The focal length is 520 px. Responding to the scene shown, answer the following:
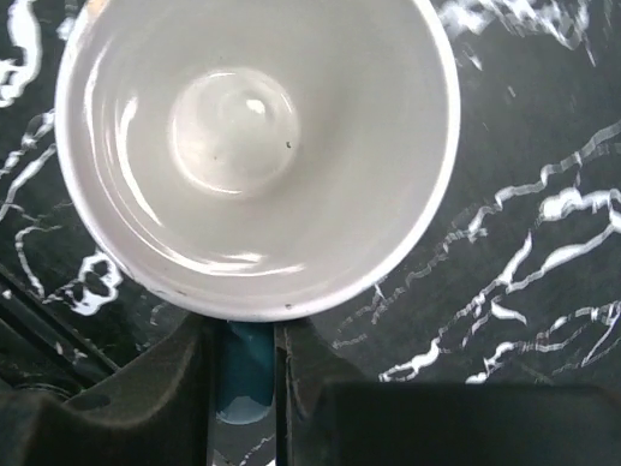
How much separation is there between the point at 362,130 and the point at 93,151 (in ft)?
0.21

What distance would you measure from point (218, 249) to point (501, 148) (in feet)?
0.61

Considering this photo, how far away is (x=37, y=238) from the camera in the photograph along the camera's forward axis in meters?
0.27

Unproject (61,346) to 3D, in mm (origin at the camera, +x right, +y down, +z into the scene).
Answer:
(-145, 66, 292)

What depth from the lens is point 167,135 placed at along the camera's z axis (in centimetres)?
13.2

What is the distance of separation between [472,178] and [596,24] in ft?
0.28

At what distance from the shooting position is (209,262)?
117 mm

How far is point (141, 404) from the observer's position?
2.74 inches

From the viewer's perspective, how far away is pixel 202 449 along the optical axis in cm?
8.6

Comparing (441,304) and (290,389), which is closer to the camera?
(290,389)

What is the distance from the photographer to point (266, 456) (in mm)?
322

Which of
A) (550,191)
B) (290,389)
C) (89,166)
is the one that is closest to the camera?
(290,389)

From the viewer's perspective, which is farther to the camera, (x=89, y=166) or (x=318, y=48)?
(x=318, y=48)

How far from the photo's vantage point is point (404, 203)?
0.12m

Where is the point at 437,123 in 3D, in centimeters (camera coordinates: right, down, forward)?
(2.6, -2.3, 11.1)

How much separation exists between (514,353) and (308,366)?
246mm

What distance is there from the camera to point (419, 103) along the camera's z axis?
114mm

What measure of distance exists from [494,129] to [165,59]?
186mm

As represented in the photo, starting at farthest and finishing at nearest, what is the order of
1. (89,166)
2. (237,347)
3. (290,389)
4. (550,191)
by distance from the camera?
1. (550,191)
2. (237,347)
3. (89,166)
4. (290,389)

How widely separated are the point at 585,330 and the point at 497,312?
51 millimetres

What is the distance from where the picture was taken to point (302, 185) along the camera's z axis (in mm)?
142

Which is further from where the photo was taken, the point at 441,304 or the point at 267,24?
the point at 441,304

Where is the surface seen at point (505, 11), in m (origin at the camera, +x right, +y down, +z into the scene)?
(0.087, -0.100, 0.241)
